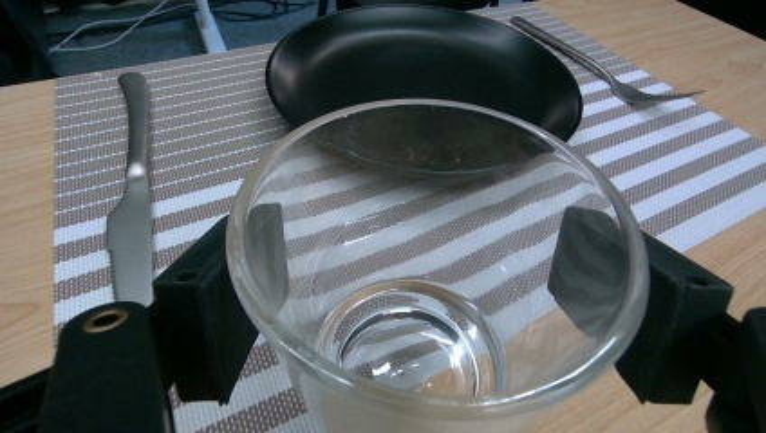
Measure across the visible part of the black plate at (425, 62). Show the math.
True size ≈ 21.3 cm
Edges: (270, 60), (573, 76)
Size in the image = √((573 − 270)² + (76 − 60)²) = 303 px
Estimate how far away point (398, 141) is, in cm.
11.1
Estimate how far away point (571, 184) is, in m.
0.093
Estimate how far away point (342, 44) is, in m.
0.307
